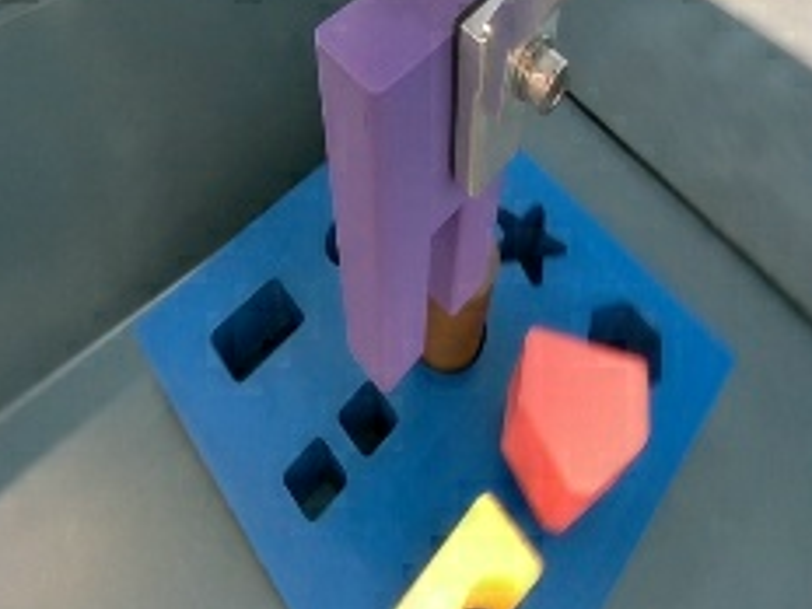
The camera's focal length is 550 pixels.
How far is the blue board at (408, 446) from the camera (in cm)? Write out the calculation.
Physical size ≈ 23.1 cm
Edge pixels: (266, 567), (633, 257)
Size in the image = sqrt((633 - 266)^2 + (567 - 257)^2) = 480 px
Distance from the camera = focal length * physical size / size in the image = 550 * 23.1 / 480 = 26.5 cm
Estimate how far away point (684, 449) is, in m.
0.270
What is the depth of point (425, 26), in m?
0.118
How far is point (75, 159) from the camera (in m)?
0.286
